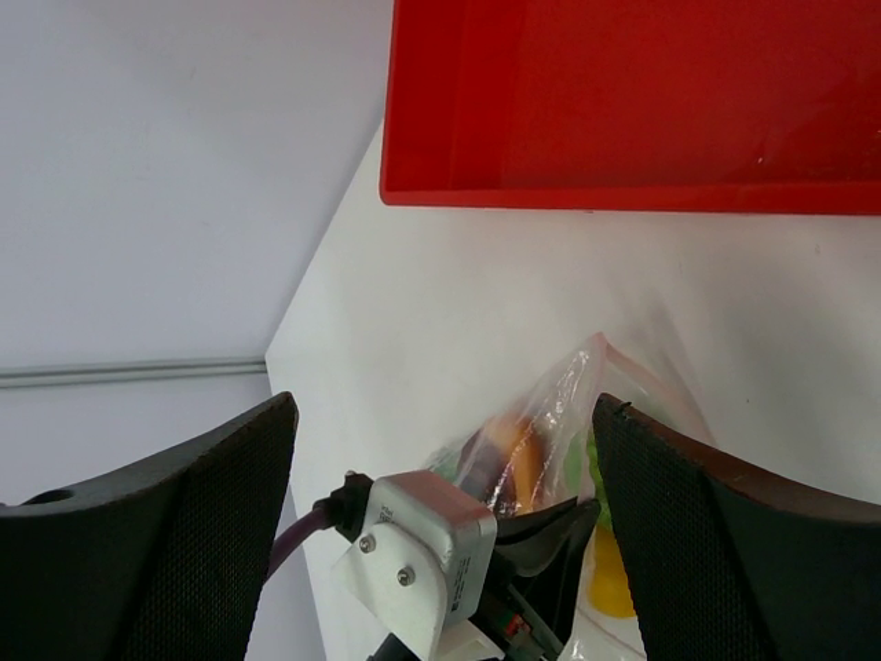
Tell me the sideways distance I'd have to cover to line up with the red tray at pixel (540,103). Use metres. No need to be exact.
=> right 0.08 metres
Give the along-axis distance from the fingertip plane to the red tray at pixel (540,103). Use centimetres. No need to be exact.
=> about 35 centimetres
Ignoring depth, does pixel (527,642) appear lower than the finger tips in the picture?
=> yes
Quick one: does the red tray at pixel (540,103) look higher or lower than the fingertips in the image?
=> higher
